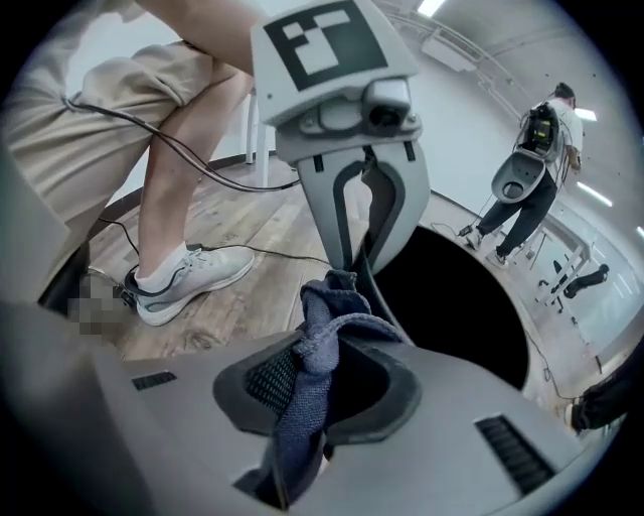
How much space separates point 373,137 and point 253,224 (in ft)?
1.836

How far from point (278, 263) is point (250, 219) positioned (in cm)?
28.0

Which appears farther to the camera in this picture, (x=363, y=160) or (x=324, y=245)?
(x=324, y=245)

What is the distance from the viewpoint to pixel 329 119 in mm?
76

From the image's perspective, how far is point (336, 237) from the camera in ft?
0.382

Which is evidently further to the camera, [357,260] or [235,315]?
[235,315]

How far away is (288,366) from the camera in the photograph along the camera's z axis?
0.238 feet

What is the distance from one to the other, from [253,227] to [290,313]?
372 mm

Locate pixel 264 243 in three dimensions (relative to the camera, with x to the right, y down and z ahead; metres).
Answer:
(-0.188, -0.042, 0.488)

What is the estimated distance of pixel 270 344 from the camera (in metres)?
0.078

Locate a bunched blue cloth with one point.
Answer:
(315, 338)

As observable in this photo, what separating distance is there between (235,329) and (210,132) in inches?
14.53

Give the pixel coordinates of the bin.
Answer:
[453,313]

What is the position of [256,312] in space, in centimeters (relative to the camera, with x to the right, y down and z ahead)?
(-14.2, 12.5, 30.8)

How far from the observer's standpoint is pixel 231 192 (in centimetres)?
74.6

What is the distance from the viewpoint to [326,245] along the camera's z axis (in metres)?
0.120

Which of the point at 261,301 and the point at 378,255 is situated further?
the point at 261,301

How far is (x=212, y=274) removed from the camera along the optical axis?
0.960 feet

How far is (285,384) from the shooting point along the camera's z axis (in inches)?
2.62
